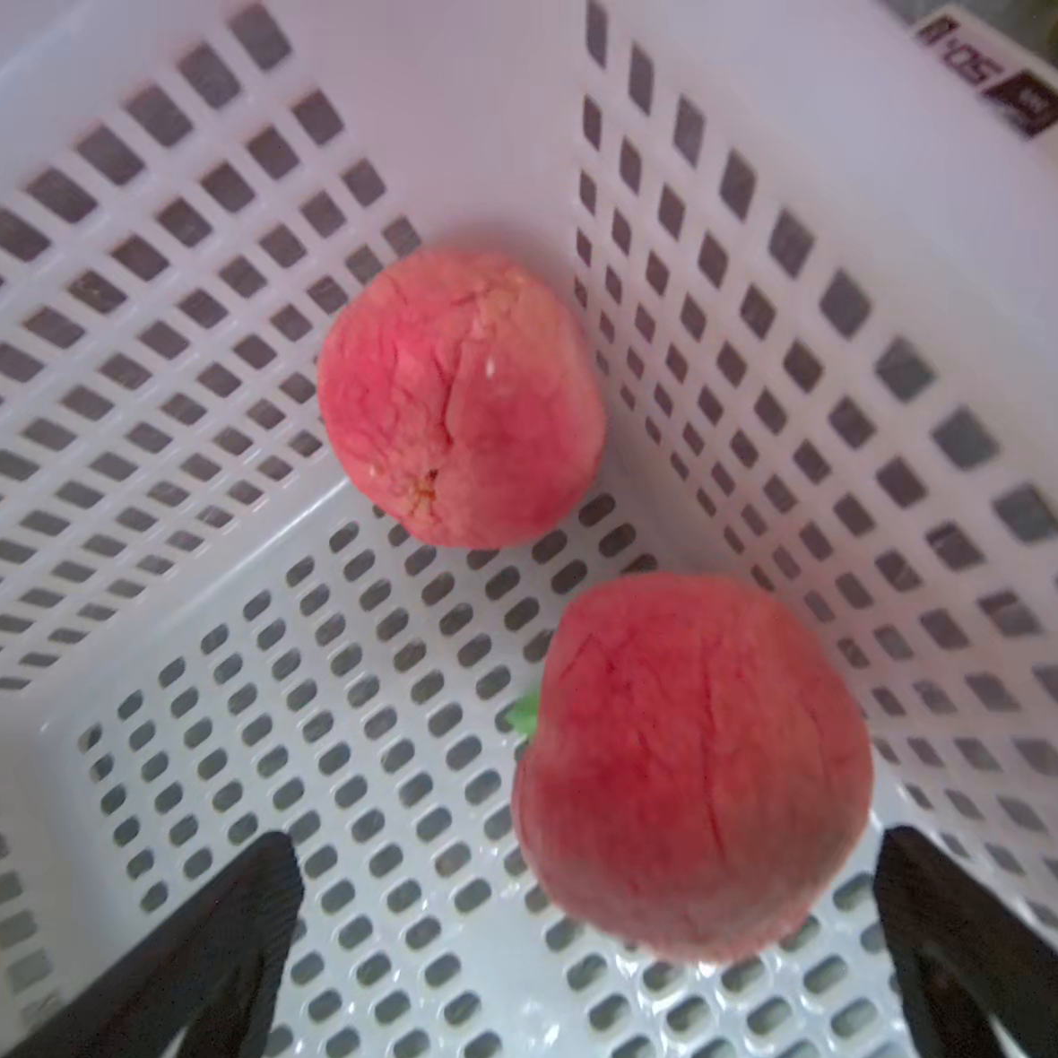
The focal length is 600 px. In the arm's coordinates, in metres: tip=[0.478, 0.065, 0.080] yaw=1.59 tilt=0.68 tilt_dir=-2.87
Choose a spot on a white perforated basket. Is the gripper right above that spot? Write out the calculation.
White perforated basket: at (94, 644)
Spot straight below the gripper: (582, 867)
Offset right in the picture ≈ -0.154 m
Offset up in the picture ≈ 0.032 m
Picture right, in the arm's axes = (cos(yaw), sin(yaw)) = (cos(1.59), sin(1.59)) = (-0.019, 1.000)
Picture up, in the arm's axes = (-sin(yaw), cos(yaw)) = (-1.000, -0.019)
Move = offset right × picture right + offset up × picture up = -0.154 × (-0.019, 1.000) + 0.032 × (-1.000, -0.019) = (-0.029, -0.155) m
Target = tip + move = (0.478, 0.065) + (-0.029, -0.155) = (0.449, -0.090) m
Length of the move = √((-0.029)² + (-0.155)²) = 0.158 m
Lined up (within 0.02 m)? 0.158 ≥ 0.02, so no
